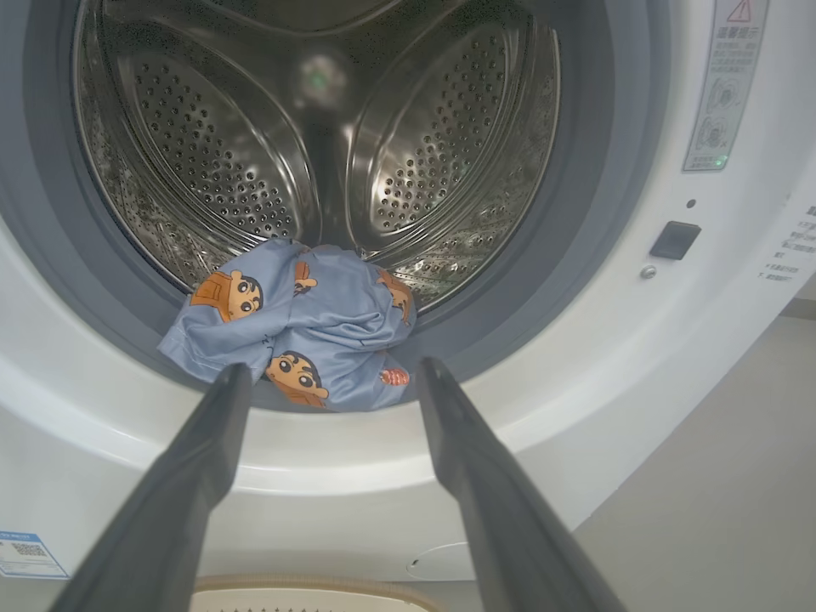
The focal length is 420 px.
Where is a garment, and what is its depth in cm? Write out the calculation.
Pixel: (298, 313)
Opposite edges: (193, 295), (395, 344)
Apparent span = sqrt((395 - 193)**2 + (344 - 295)**2) = 208 px
True span ~ 13.8 cm
Depth = focal length * true span / apparent span = 420 * 13.8 / 208 = 27.9 cm
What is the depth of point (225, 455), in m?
0.088
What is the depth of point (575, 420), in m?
0.309
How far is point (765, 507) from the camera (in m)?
0.676
